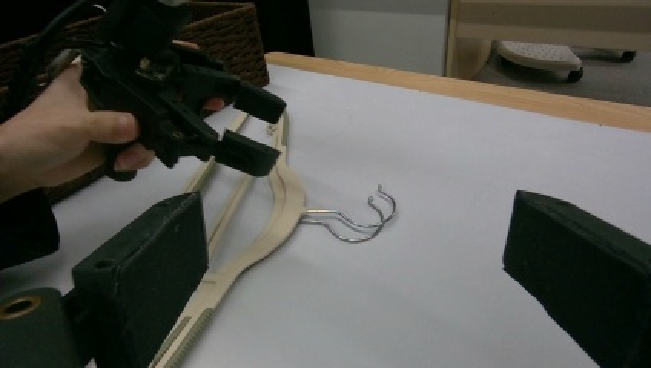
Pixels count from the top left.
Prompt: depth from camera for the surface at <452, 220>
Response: about 10.8 in

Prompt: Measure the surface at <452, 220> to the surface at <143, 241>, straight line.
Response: about 9.9 in

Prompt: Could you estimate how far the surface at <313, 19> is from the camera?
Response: about 66.9 in

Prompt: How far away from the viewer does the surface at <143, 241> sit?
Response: about 2.6 in

